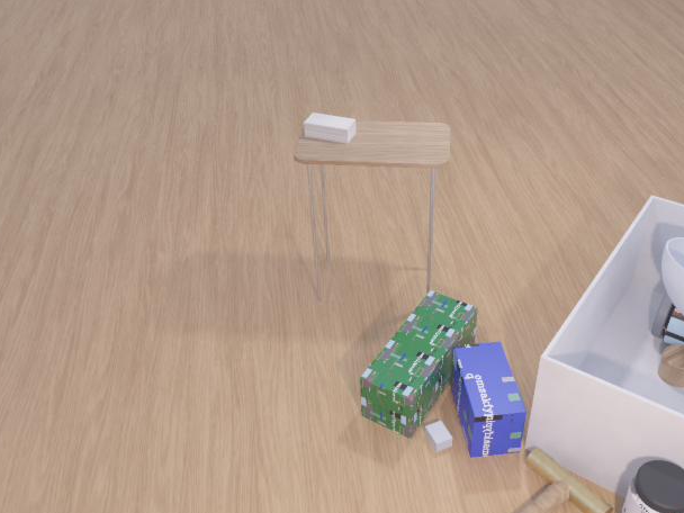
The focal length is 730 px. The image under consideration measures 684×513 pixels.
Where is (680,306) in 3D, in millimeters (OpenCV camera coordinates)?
(434, 64, 941)

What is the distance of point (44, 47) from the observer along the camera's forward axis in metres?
2.109

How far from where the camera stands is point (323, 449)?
96.9 cm

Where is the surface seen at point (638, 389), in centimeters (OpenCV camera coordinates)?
(41.3, 18.6, 102.1)

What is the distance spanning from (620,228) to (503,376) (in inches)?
20.26

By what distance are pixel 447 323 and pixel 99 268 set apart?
2.085 feet

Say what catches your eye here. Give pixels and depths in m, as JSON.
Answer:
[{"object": "cylinder", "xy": [678, 366], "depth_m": 1.001}, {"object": "box", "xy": [416, 363], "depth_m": 0.974}, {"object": "block", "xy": [330, 127], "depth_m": 1.046}]

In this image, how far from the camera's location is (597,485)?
0.909m

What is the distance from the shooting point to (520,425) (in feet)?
3.008

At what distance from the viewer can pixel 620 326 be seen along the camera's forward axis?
111.9 centimetres

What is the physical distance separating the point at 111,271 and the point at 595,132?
1.049 meters

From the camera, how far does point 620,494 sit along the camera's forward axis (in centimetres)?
89.4

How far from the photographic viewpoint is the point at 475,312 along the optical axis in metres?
1.051

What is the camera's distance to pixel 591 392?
833 millimetres

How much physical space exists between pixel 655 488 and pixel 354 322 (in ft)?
1.685
